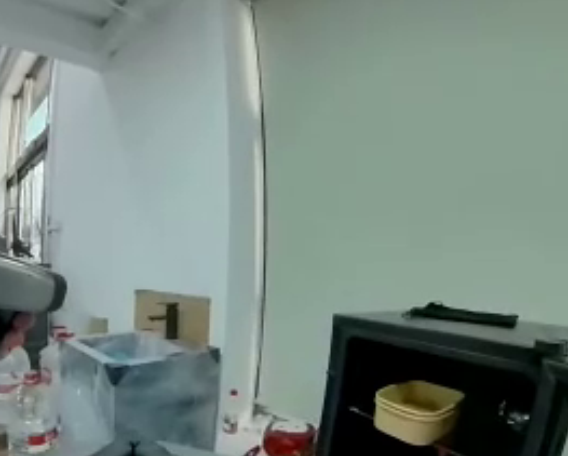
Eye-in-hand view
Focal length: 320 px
From where the camera sits, does the point at x=234, y=63 lie nearer than the point at x=201, y=353? No
is the point at x=346, y=128 further away than 1 metre from cam Yes
Could you estimate how far the point at x=78, y=245 is from the camera? In meters, please. About 2.11 metres
Relative to the point at x=325, y=63, how far back does the point at x=113, y=35 sit? In meters, please. About 0.43 metres
